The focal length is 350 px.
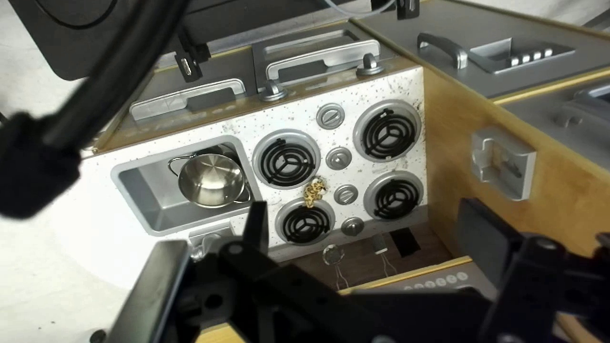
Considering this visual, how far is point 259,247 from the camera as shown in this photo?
124 millimetres

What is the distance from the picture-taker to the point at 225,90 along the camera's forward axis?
0.721 meters

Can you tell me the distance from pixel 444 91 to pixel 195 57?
1.218ft

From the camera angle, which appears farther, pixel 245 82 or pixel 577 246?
pixel 245 82

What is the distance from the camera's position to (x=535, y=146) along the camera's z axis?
0.398 m

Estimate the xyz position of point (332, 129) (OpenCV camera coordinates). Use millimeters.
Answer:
(50, -79, 640)

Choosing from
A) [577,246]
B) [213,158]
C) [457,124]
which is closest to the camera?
[577,246]

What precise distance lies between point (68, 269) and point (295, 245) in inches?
46.49

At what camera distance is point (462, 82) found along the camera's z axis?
516 millimetres

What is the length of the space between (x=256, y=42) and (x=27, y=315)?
1.572 meters

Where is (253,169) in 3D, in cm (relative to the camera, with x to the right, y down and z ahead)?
(-9.9, -0.5, 67.3)

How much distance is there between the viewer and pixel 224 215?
2.378 feet

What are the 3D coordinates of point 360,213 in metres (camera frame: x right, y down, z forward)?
(0.119, 0.089, 0.760)

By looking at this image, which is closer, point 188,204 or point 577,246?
point 577,246

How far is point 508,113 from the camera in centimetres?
42.8

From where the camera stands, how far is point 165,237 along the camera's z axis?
73.1cm

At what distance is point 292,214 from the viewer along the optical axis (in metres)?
0.730

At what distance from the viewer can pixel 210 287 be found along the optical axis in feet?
0.328

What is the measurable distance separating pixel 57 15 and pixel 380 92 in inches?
18.02

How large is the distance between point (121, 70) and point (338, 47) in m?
0.582

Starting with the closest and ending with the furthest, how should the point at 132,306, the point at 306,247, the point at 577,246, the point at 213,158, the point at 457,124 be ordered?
the point at 132,306
the point at 577,246
the point at 457,124
the point at 213,158
the point at 306,247

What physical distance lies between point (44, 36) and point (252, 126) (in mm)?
309

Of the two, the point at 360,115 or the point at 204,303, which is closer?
the point at 204,303
